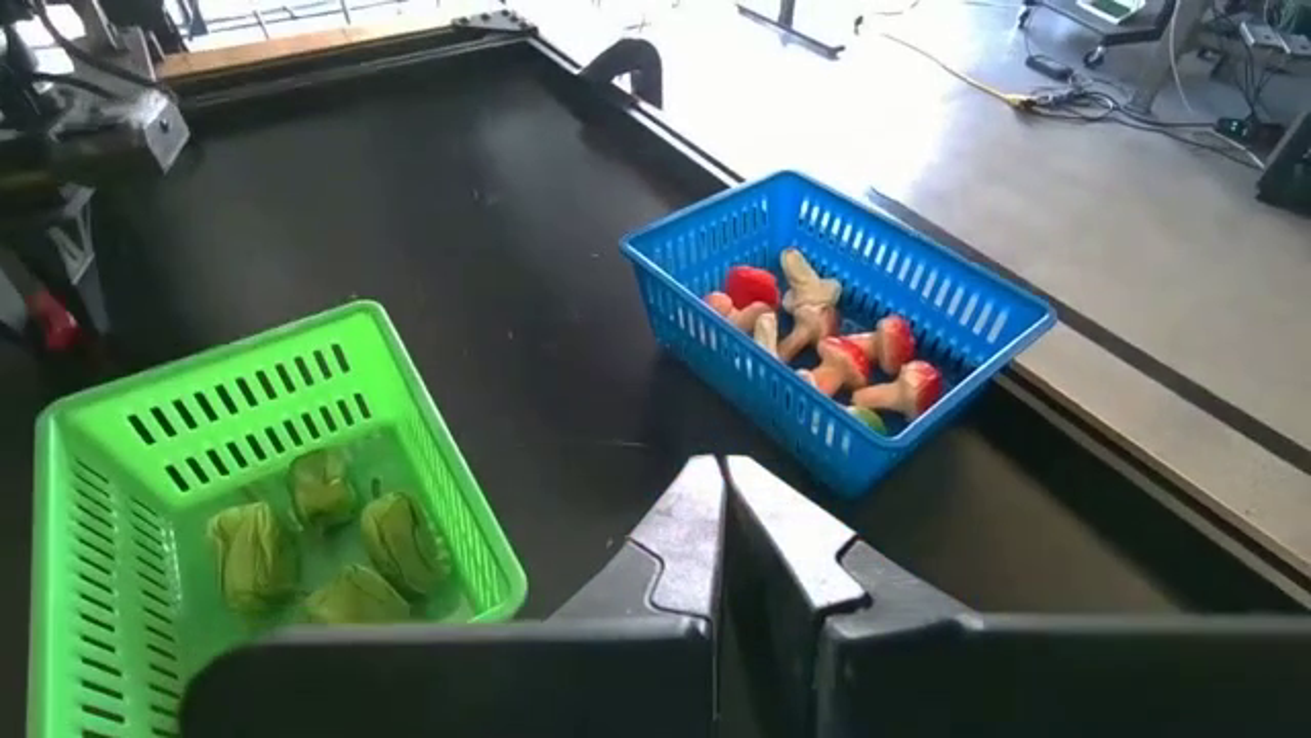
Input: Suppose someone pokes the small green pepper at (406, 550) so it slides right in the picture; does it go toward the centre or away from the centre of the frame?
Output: toward the centre
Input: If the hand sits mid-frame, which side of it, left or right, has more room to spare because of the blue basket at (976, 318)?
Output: left
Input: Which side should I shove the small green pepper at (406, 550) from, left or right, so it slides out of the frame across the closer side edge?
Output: right
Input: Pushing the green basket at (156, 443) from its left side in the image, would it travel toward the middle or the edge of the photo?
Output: the middle
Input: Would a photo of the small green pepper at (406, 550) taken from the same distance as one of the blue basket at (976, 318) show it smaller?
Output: yes
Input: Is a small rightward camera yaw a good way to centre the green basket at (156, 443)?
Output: no
